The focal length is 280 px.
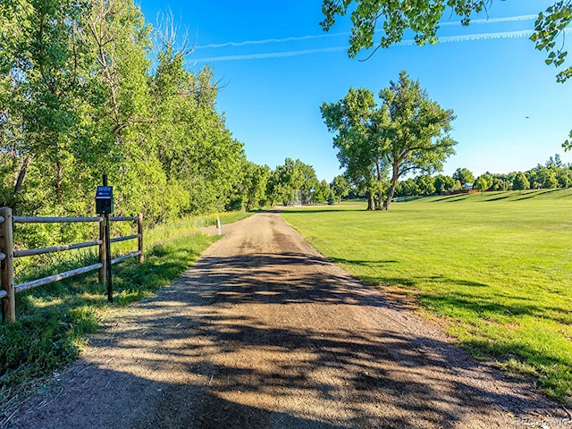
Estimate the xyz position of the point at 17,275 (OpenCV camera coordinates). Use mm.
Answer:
(-5975, 1362, 6199)

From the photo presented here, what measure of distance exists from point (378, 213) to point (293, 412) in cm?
3906

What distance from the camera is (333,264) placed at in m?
8.79

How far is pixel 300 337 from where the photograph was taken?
3811 mm

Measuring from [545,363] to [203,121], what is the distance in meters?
17.3

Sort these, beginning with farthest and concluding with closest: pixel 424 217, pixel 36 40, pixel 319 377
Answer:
pixel 424 217 > pixel 36 40 > pixel 319 377

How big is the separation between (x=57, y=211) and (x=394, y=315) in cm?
1273

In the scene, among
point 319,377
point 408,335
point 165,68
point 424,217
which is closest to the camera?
point 319,377

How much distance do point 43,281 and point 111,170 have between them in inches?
327

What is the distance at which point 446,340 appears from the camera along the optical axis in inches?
151

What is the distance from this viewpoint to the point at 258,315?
4625mm

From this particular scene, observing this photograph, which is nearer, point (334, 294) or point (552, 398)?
point (552, 398)

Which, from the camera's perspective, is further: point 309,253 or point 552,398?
point 309,253

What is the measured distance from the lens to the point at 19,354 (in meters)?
3.05

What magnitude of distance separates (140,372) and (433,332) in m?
3.90

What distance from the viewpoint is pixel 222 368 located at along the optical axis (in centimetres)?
304

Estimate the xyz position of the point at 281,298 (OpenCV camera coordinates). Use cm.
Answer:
(-10, 165, 545)

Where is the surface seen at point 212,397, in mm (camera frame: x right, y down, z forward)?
(-683, 1693, 2582)

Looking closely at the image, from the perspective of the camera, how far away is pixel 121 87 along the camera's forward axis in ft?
39.2

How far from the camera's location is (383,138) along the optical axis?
4122 cm

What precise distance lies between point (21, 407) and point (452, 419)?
12.2 feet

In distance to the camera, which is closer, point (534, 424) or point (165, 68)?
point (534, 424)

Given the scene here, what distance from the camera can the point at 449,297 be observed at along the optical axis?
5.58 meters
